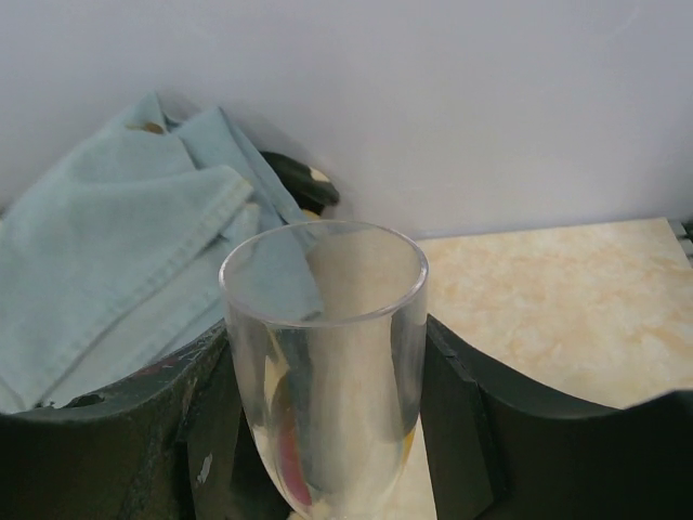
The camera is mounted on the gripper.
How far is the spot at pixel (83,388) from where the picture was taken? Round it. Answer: 13 in
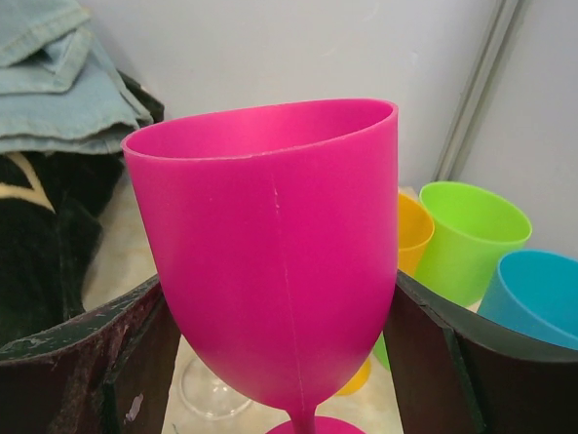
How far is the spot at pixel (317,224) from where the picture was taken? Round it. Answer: 3 in
